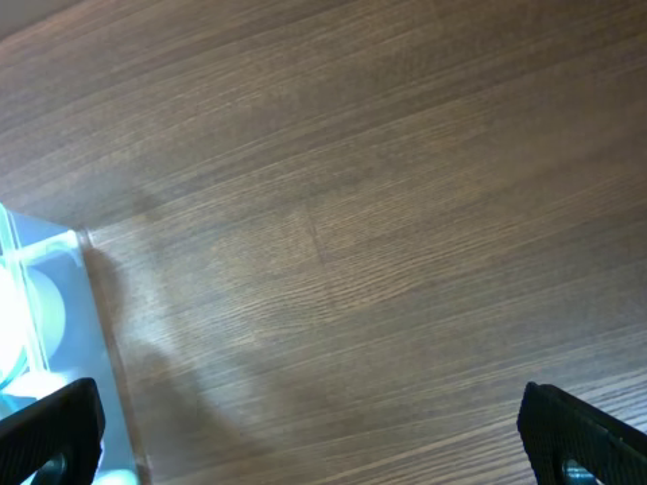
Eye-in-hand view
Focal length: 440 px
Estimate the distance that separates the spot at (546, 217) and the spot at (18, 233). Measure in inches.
about 16.3 in
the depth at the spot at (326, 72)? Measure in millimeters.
about 397 mm
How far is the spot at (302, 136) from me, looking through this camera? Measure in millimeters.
about 394 mm
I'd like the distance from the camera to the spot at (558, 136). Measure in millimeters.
about 360 mm
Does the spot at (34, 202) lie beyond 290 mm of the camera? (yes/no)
yes
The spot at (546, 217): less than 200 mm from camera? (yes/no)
no
